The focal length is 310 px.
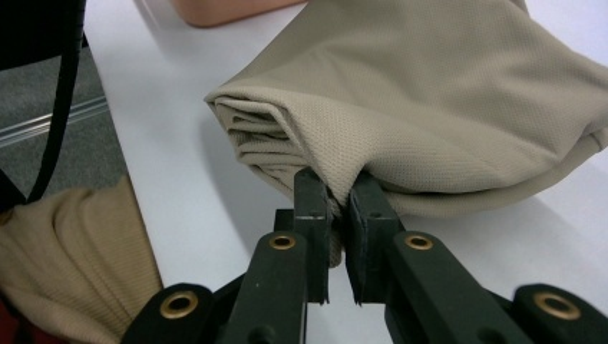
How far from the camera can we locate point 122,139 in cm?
21.5

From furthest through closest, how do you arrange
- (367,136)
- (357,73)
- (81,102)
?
(81,102), (357,73), (367,136)

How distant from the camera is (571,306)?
0.176ft

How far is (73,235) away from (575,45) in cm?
47.4

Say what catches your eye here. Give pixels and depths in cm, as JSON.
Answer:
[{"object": "folded cloth", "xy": [443, 108], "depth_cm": 14.5}]

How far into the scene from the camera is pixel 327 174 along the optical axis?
9.3 centimetres

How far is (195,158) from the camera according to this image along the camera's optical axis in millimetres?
204

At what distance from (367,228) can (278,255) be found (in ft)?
0.08

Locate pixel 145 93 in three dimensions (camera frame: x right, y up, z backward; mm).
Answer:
(-122, 62, -241)

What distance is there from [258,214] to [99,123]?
1.19m

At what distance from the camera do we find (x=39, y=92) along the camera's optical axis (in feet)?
3.90

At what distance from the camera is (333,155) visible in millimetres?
94

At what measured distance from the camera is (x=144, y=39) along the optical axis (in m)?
0.28

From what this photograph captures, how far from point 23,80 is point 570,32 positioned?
1661mm

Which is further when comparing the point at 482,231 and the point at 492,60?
the point at 482,231

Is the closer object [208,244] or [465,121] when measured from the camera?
[465,121]

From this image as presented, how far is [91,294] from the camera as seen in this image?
0.24 meters

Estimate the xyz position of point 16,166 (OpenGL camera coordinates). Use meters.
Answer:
(-0.920, 0.019, -0.993)
